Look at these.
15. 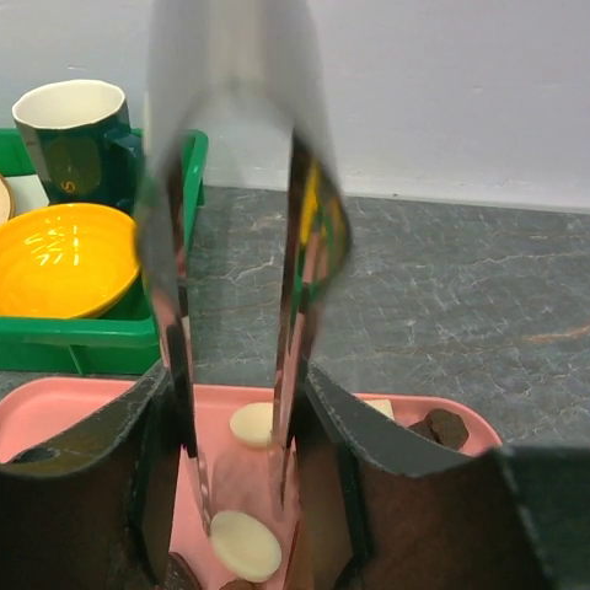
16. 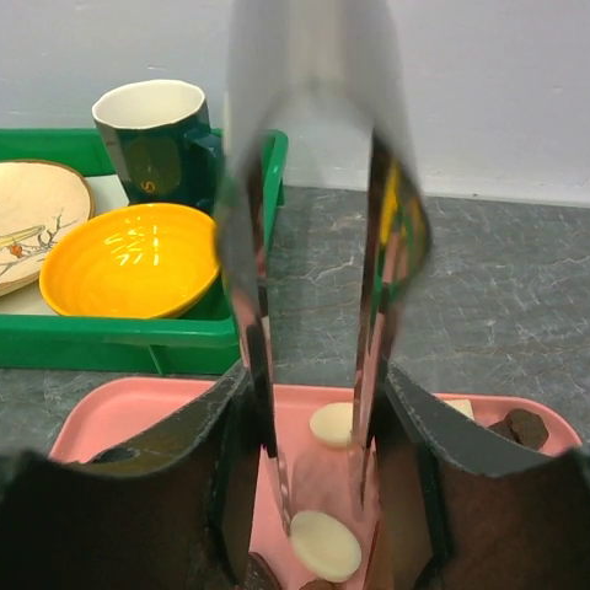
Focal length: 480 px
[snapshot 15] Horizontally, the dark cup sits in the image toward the left.
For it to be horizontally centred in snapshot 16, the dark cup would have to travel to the right.
